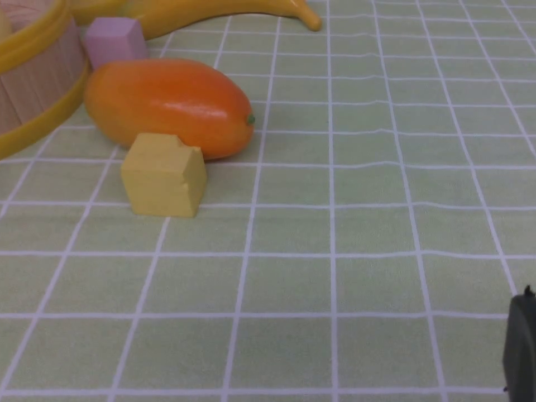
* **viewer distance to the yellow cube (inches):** 11
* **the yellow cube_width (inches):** 2
